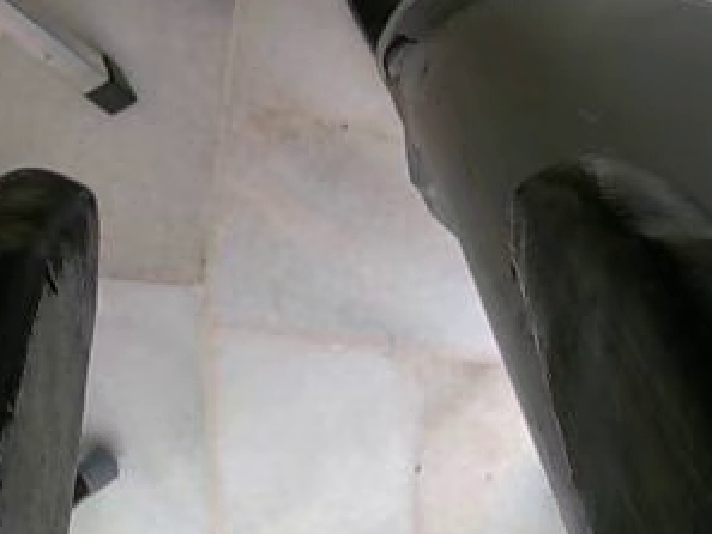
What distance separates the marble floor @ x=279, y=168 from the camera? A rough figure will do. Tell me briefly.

The marble floor @ x=279, y=168 sits 64 cm from the camera.

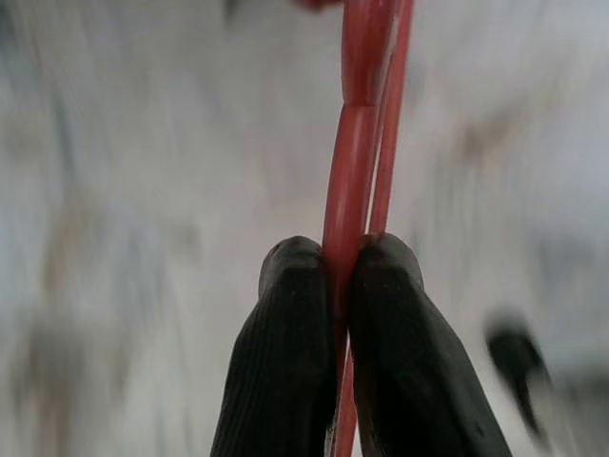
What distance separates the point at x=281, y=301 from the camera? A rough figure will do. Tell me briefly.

The point at x=281, y=301 sits 7 cm from the camera.

